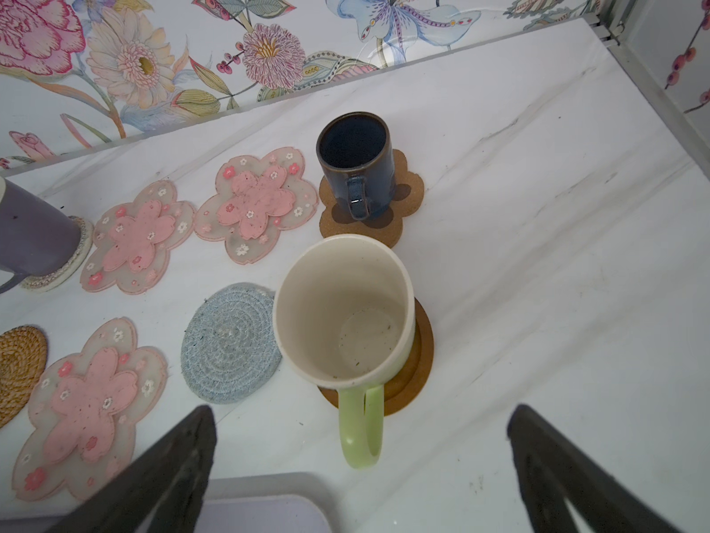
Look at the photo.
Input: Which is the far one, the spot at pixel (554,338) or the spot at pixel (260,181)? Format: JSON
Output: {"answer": "spot at pixel (260,181)"}
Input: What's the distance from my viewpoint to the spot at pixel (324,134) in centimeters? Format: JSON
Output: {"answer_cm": 25.8}
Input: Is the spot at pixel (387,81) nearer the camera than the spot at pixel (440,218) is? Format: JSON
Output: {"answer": false}
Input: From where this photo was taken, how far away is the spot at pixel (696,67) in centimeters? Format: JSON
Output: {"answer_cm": 31.3}
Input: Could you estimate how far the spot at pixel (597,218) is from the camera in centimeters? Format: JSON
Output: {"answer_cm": 26.6}
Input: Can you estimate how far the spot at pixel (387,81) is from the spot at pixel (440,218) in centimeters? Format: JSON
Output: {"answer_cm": 21.7}
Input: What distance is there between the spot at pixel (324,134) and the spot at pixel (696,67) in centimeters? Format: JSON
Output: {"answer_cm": 41.8}
